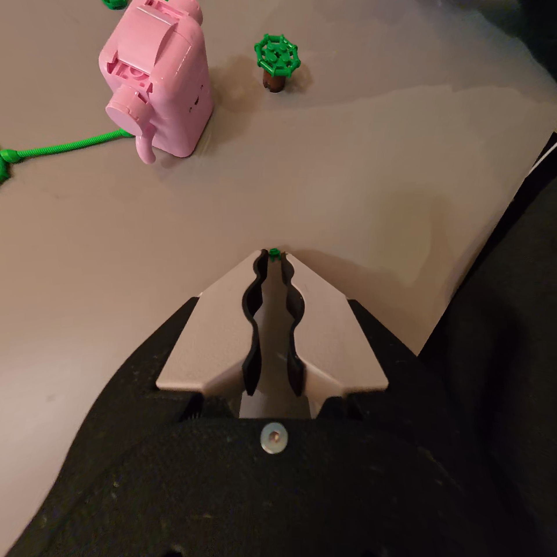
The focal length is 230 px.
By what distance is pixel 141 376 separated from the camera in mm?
66

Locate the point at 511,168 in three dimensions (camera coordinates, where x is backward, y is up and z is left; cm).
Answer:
(-19.6, 9.2, -19.6)

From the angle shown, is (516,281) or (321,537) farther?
(516,281)

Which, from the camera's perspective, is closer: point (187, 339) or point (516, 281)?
point (187, 339)

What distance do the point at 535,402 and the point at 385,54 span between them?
257 mm

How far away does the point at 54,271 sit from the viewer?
0.433 feet

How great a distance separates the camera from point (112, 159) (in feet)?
0.473

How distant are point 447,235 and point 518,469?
0.469ft

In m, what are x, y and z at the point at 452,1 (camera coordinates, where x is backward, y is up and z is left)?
(-0.206, 0.244, -0.154)

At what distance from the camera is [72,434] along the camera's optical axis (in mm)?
125

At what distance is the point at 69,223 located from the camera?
0.136 m

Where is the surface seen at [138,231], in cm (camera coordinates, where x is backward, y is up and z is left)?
(-14.2, 2.8, 8.5)

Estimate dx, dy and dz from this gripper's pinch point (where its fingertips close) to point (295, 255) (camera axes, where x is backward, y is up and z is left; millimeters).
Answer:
(-5, 1, -12)

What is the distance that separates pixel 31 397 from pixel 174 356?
11.8cm

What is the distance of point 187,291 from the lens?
14.3cm

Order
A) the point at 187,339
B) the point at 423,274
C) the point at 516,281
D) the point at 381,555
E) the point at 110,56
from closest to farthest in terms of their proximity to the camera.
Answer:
the point at 381,555 < the point at 187,339 < the point at 110,56 < the point at 516,281 < the point at 423,274

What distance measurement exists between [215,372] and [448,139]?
0.242m

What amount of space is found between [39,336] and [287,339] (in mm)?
138

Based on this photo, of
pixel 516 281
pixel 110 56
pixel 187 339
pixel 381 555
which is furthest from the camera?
pixel 516 281

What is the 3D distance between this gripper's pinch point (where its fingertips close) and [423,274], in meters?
0.109

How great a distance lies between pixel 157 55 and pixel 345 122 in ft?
0.418

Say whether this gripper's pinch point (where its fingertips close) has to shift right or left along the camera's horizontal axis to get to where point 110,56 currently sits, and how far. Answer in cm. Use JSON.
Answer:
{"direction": "left", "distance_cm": 7.3}

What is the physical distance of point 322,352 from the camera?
0.074 meters

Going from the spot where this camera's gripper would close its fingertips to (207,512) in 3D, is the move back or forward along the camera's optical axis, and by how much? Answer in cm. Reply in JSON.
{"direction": "back", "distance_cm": 11.2}

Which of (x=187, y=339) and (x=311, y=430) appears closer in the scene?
(x=311, y=430)

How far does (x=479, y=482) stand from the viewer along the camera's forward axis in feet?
0.155

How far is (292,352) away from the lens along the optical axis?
7.7 centimetres
